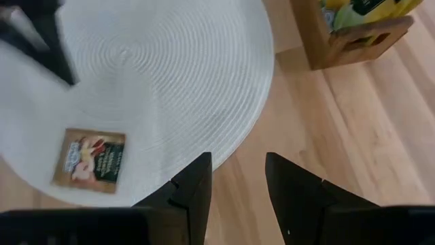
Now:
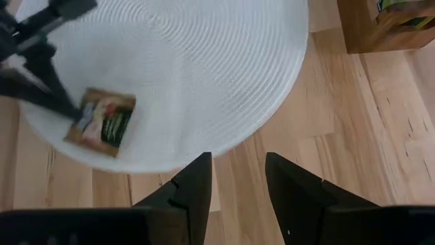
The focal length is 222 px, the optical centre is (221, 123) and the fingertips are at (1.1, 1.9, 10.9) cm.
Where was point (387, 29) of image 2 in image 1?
[341, 48]
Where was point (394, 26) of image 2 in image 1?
[347, 44]
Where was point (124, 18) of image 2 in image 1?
[96, 55]
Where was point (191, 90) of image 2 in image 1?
[170, 118]
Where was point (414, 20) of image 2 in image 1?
[363, 38]
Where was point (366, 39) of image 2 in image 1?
[325, 57]
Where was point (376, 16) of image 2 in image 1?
[328, 39]
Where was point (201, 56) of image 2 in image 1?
[175, 85]
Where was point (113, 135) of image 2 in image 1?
[107, 172]
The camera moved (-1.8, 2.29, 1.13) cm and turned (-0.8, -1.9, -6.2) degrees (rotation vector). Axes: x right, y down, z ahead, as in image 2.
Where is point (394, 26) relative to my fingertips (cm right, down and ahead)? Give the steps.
In image 1: (347, 44)
Lens distortion: small
With the camera's turn undone = (347, 44) rotated by (0.8, 1.9, 6.2) degrees = (366, 54)
Shift in x = 366 - 394 = -28 px
Pixels from centre = 366 - 221 = 145 px
Depth = (focal length × move right - pixels from centre × move ahead) / shift = (222 × (-1.8) - 145 × 1.13) / (-28) = (-399.6 - 163.85) / (-28) = -563.45 / (-28) = 20.1 cm
Right of the camera ≈ 15.9 cm
Down from the camera ≈ -8.9 cm
From the fingertips = (right, down, depth) - fingertips = (15.9, -8.9, 20.1) - (1.1, 1.9, 10.9) = (14.8, -10.8, 9.2) cm
Between the fingers? no
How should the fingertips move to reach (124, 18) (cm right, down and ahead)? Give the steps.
In image 1: (96, 55)
Lens distortion: small
With the camera's turn undone = (96, 55) rotated by (0.8, 1.9, 6.2) degrees = (113, 40)
Shift in y = 40 - 18 = 22 px
Pixels from centre = 40 - 123 = -83 px
Depth = (focal length × move down - pixels from centre × move ahead) / shift = (222 × 2.29 - (-83) × 1.13) / 22 = (508.38 - (-93.79)) / 22 = 602.17 / 22 = 27.4 cm
Right of the camera ≈ -12.2 cm
Down from the camera ≈ -13.1 cm
From the fingertips = (right, down, depth) - fingertips = (-12.2, -13.1, 27.4) - (1.1, 1.9, 10.9) = (-13.3, -15.0, 16.5) cm
Between the fingers? no
